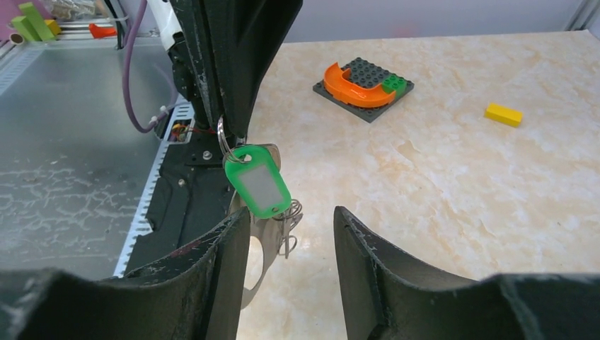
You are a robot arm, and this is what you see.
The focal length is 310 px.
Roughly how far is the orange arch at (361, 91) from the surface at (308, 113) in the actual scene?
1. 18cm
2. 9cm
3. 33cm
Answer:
2
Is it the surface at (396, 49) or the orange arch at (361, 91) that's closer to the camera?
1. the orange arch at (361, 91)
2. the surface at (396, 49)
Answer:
1
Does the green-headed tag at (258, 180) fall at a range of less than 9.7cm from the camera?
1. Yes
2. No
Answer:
2
